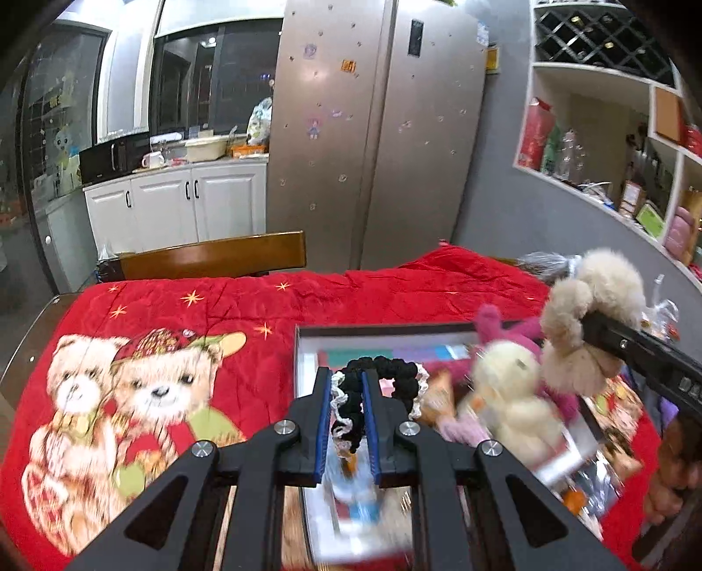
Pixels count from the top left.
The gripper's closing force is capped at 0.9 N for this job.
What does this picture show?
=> It shows grippers holding soft items over a box of plush toys on a red-covered table, with a kitchen area behind.
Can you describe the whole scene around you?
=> A table covered with a red quilted cloth printed with teddy bears holds a shallow box of plush toys and other small items. One gripper holds a dark scrunchie-like item over the box, while another on the right holds a fluffy beige plush item. Behind the table are a large silver refrigerator, white cabinets and wall shelves full of household items.
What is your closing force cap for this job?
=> 0.9 N
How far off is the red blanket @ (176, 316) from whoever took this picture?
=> The red blanket @ (176, 316) sits about 29.9 cm away.
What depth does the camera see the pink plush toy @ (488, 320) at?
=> 26.7 cm.
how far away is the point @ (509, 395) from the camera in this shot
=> 16.5 cm or so.
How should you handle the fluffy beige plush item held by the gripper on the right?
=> Hold it with a gentle but steady grip, since it is soft and squashes easily.
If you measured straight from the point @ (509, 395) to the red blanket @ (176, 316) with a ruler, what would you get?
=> Roughly 37.0 cm.
